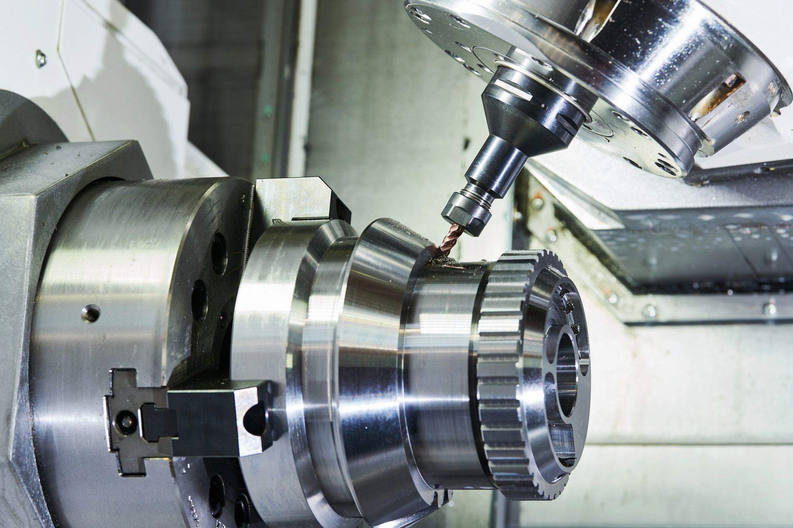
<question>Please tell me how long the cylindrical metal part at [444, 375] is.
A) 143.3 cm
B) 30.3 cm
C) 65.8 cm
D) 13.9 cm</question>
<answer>D</answer>
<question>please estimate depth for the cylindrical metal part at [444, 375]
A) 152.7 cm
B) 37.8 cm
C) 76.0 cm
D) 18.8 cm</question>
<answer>C</answer>
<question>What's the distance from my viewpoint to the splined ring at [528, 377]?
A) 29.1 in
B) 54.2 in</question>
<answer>A</answer>
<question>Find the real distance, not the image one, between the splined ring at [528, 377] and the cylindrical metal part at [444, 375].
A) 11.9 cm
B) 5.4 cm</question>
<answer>B</answer>
